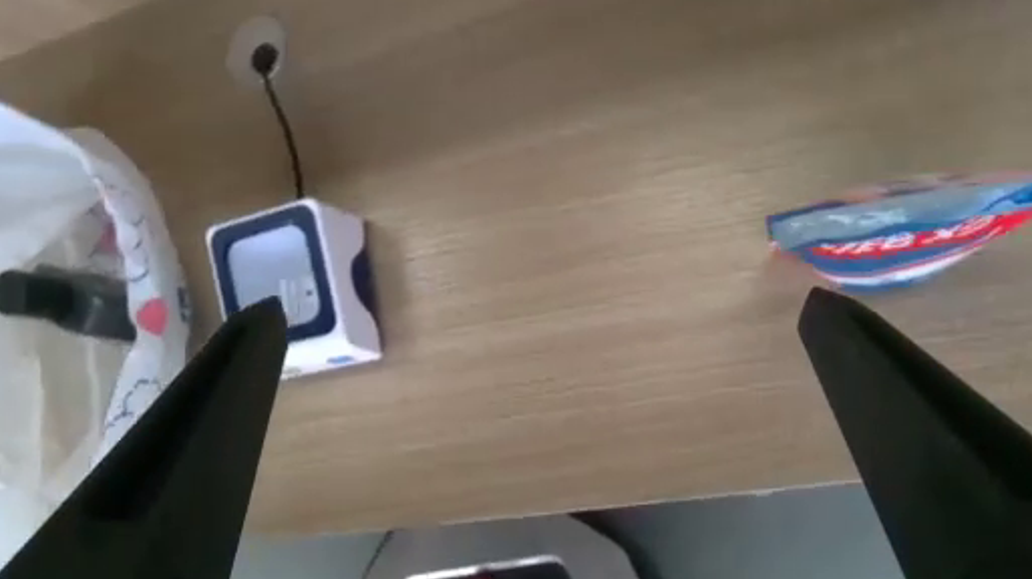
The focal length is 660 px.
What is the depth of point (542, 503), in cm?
45.6
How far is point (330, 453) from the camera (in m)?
0.502
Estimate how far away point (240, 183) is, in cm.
54.7
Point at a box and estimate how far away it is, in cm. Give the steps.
Pixel: (286, 252)
Opposite edges: (221, 303), (371, 273)
Span in pixels = sqrt((371 - 221)^2 + (303 - 273)^2) = 153 px
Physical span ≈ 10.9 cm
Distance from the camera = focal length * physical span / span in pixels = 660 * 10.9 / 153 = 47.0 cm
